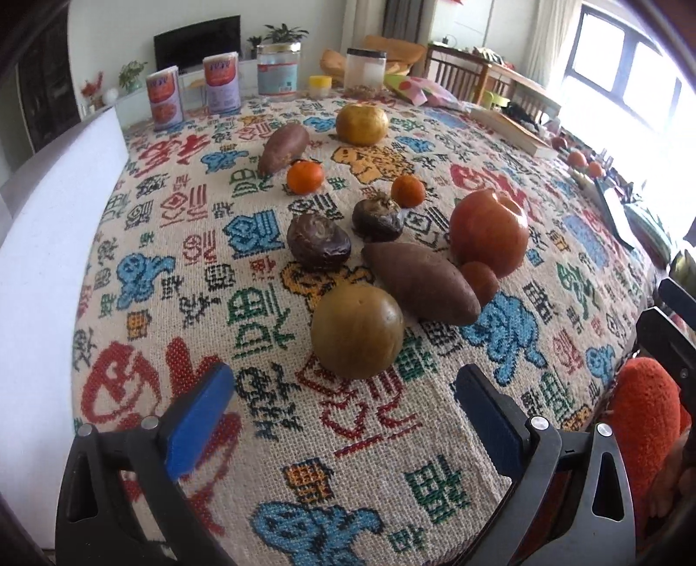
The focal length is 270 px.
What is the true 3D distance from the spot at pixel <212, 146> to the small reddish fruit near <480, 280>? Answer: 35.2 cm.
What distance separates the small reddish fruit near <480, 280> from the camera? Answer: 15.8 cm.
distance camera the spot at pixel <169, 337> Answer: 14.3 cm.
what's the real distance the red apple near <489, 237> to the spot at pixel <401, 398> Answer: 11.8 cm.
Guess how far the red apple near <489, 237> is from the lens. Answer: 16.1 cm.
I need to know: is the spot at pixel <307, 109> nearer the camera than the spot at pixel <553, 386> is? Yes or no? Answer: No.
